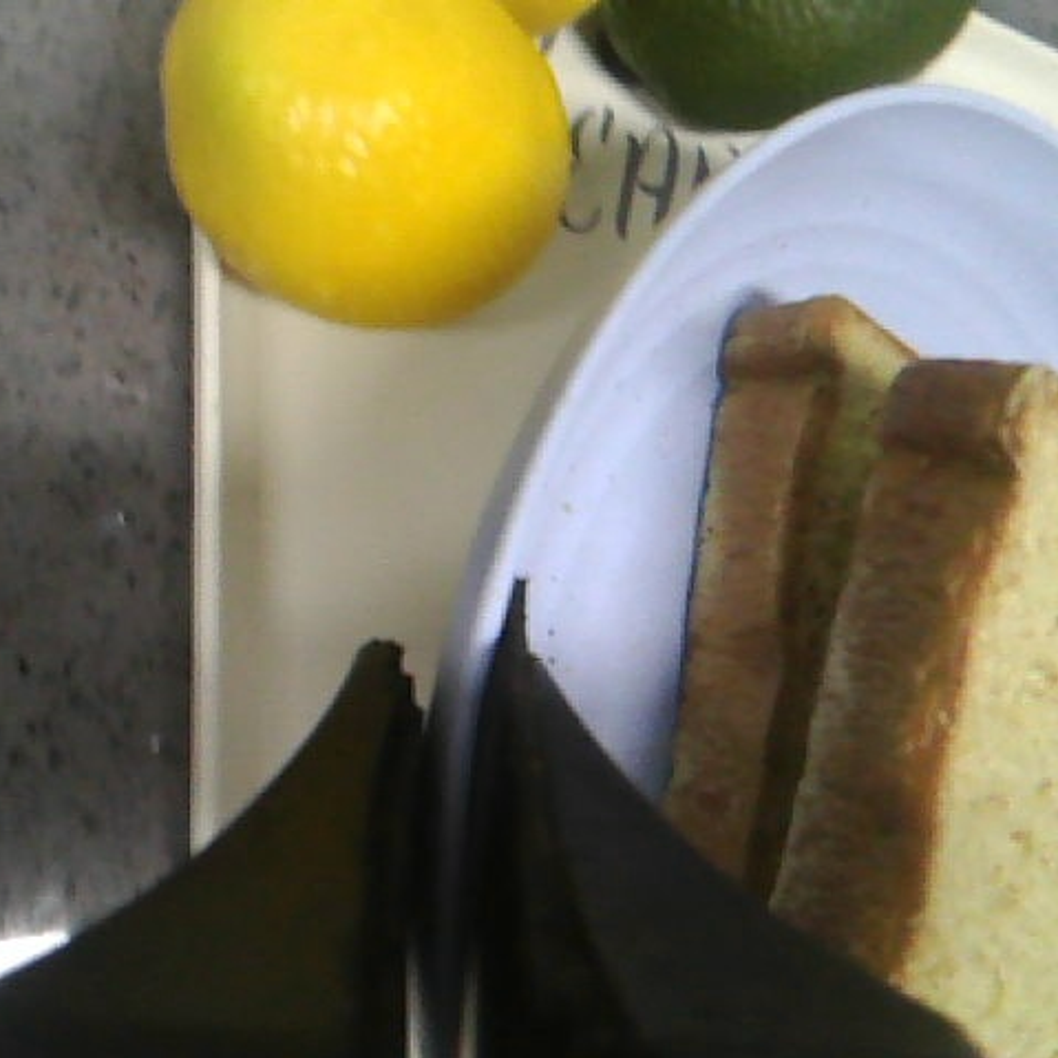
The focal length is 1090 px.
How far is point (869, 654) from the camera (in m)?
0.158
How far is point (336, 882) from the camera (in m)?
0.070
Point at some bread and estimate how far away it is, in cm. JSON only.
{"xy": [977, 849], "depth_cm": 15.1}
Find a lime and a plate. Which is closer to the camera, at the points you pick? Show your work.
Lime: pixel (727, 65), depth: about 22.2 cm
Plate: pixel (928, 204), depth: about 18.0 cm
Comparison: 18.0 < 22.2
Closer to the camera: plate
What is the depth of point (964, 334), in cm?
20.3
